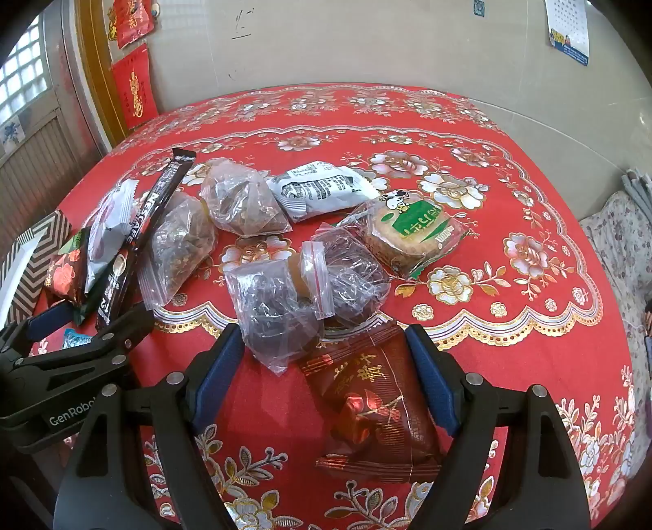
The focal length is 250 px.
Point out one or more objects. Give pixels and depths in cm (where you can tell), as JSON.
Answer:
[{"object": "white printed packet", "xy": [322, 192], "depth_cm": 16.1}, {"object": "green-label biscuit pack", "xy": [412, 232], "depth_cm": 13.6}, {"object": "floral cushion", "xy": [620, 245]}, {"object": "dark red packet", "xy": [375, 408], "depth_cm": 7.2}]

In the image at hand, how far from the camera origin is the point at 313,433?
9.6 cm

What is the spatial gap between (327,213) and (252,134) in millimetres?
200

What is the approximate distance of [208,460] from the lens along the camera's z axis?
85 mm

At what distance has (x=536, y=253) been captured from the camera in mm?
146

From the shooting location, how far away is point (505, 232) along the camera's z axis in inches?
6.35

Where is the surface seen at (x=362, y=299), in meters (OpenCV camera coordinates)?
(0.017, 0.014, 0.107)

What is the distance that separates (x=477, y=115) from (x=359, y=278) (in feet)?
1.504

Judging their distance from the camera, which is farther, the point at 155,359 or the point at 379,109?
the point at 379,109

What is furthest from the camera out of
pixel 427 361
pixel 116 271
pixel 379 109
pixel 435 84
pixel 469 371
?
pixel 435 84

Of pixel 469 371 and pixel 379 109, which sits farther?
pixel 379 109

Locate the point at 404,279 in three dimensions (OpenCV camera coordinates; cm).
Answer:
(4.8, 0.8, 14.3)

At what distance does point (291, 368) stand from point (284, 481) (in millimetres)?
58

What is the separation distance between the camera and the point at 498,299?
12.8cm

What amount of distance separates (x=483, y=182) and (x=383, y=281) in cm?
18.3

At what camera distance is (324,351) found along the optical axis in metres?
0.112

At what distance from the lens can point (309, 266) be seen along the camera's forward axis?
0.097m

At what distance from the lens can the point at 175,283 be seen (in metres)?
0.137
